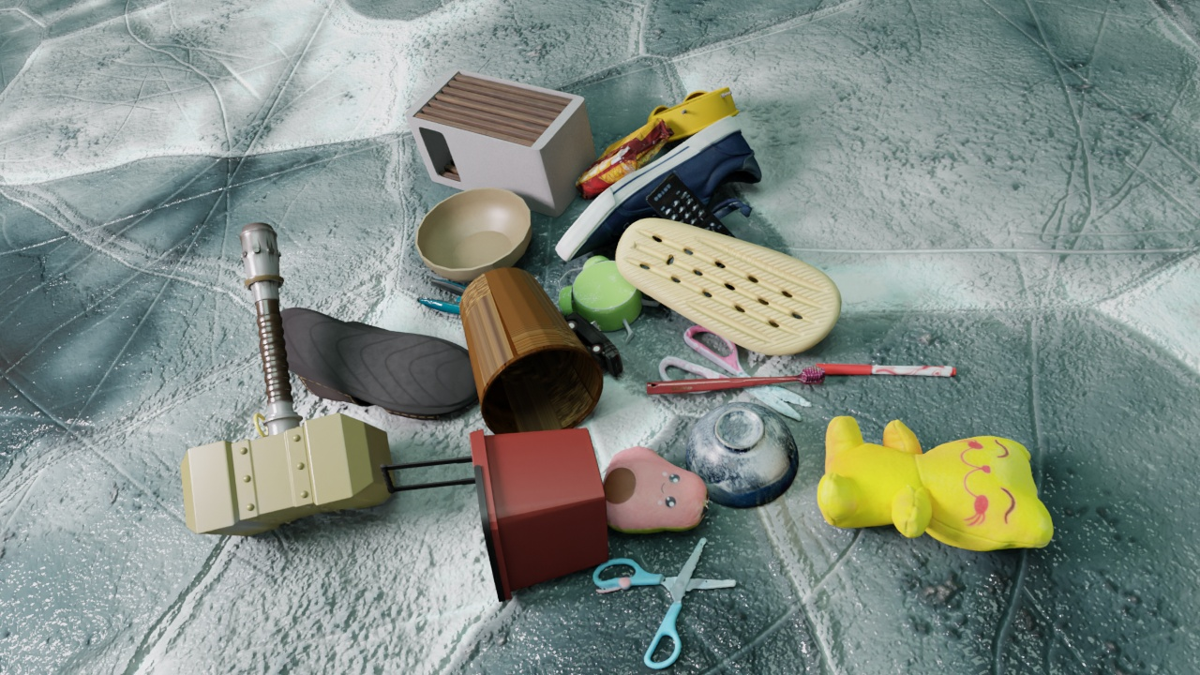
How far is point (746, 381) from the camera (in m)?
0.911
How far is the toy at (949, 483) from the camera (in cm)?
78.0
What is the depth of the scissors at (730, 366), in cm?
93.3
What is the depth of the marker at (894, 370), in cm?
91.2
